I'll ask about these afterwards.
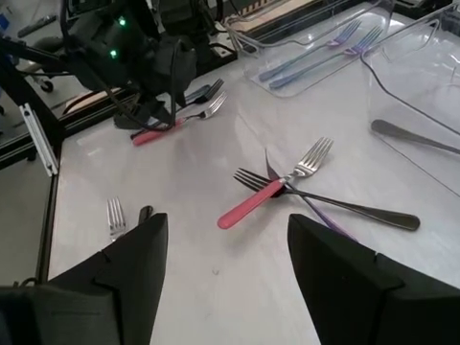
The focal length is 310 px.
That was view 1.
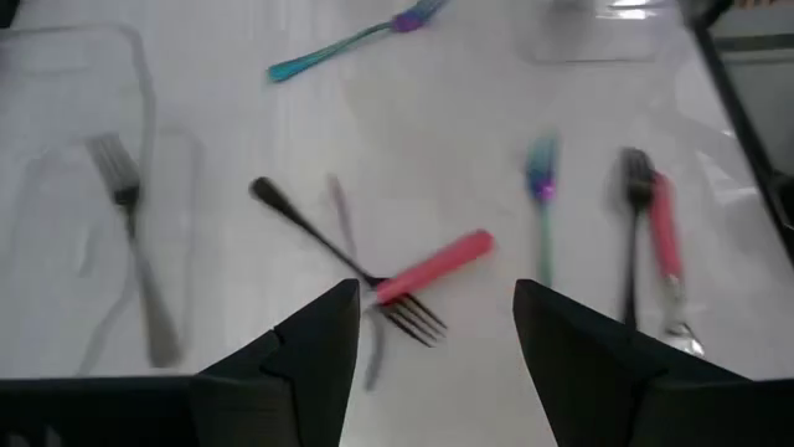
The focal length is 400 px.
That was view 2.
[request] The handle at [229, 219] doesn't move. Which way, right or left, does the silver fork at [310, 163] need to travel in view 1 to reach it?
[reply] Left.
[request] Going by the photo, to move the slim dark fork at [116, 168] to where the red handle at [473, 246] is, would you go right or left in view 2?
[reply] Right.
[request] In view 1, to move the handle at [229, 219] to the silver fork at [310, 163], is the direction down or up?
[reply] Up.
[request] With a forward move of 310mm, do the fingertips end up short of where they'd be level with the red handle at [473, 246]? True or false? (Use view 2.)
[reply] False.
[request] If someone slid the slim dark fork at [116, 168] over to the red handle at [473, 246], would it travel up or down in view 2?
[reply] Down.
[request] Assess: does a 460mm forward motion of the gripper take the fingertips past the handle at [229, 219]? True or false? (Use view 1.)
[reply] True.
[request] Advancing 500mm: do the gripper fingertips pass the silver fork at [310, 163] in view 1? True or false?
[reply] True.
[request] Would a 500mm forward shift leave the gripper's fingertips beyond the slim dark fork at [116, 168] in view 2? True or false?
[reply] True.
